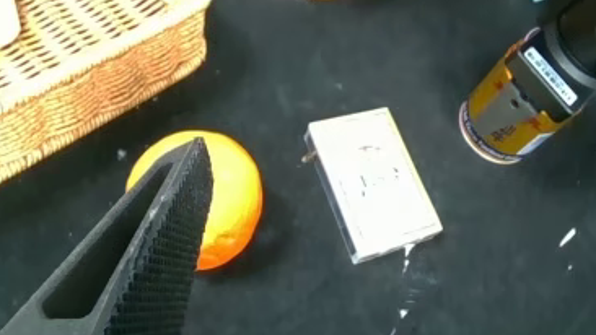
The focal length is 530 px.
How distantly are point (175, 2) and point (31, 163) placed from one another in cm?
13.8

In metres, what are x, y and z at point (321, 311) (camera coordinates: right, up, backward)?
(0.015, -0.087, -0.319)

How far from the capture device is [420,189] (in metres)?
0.351

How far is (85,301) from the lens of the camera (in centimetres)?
8.4

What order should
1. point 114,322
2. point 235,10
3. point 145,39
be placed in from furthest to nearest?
point 235,10
point 145,39
point 114,322

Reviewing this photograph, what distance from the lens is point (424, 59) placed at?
0.424 meters

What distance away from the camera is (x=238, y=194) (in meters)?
0.276

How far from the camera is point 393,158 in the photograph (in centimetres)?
35.7

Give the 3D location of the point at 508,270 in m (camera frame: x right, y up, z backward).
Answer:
(0.149, -0.073, -0.355)

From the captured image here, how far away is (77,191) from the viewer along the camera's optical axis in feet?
1.069

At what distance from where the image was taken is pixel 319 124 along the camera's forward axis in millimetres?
358

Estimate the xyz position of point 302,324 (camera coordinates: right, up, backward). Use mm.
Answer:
(4, -93, -314)

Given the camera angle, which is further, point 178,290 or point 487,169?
point 487,169

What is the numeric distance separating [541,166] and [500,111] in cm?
8.2

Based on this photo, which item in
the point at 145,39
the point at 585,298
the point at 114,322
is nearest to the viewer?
the point at 114,322

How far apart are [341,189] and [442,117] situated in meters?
0.117

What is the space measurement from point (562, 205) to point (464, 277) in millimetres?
111

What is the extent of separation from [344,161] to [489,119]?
11.2 cm

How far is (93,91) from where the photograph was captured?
0.316 m

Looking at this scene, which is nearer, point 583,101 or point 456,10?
point 583,101

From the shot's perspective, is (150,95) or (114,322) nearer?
(114,322)

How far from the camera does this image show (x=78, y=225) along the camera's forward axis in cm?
31.7

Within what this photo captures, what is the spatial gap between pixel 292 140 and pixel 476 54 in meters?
0.189
